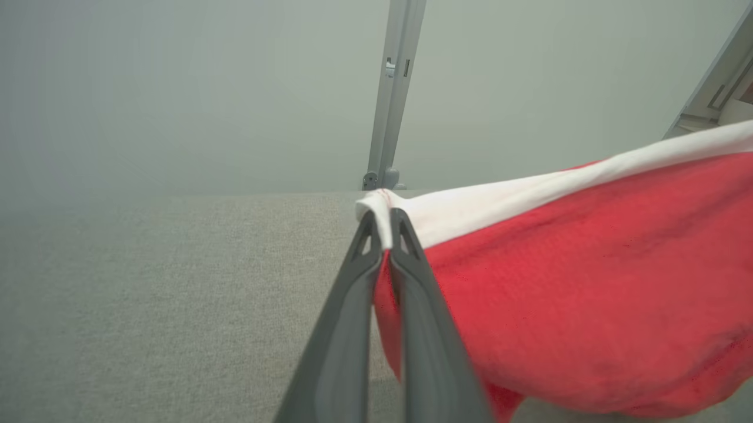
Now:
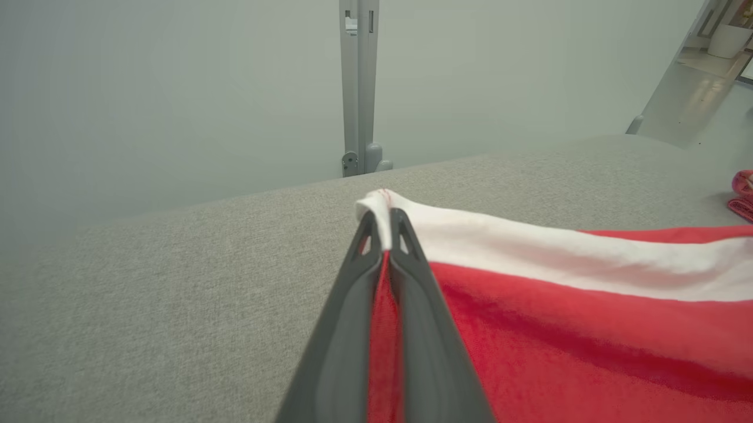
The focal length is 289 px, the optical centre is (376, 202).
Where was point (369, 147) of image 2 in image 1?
[388, 170]
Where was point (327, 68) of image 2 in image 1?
[365, 100]
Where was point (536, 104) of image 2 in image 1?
[540, 153]
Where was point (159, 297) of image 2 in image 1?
[236, 253]
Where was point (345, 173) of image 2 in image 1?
[363, 188]
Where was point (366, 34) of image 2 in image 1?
[401, 77]
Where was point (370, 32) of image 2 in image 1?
[404, 76]
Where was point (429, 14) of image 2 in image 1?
[455, 68]
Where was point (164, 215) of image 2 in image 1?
[232, 198]
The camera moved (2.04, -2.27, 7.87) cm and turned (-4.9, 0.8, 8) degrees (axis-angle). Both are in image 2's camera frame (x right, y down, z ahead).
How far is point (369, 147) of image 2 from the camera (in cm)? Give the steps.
Match in image 1: (388, 170)
Lens distortion: small
With the camera's turn undone = (388, 170) rotated by (4.9, -0.8, -8) degrees = (378, 144)
Disparity in x = 378 − 369 = 9 px, too small to triangulate
Depth by eye ≈ 65.4 cm
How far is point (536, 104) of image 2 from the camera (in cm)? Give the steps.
Match in image 1: (540, 153)
Lens distortion: small
With the camera's turn undone = (540, 153) rotated by (4.9, -0.8, -8) degrees = (528, 105)
Disparity in x = 528 − 536 = -8 px, too small to triangulate
Depth by eye ≈ 75.6 cm
